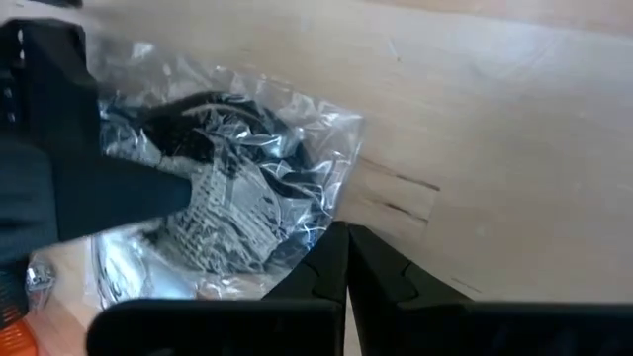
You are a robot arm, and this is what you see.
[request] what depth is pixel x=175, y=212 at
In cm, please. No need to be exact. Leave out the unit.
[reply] 11
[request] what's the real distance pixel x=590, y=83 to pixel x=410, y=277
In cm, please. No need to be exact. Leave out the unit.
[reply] 6
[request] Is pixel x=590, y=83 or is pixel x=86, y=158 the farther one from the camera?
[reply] pixel x=86, y=158
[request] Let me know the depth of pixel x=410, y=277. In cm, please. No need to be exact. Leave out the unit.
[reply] 7
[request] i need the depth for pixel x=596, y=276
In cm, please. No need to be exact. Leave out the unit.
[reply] 7
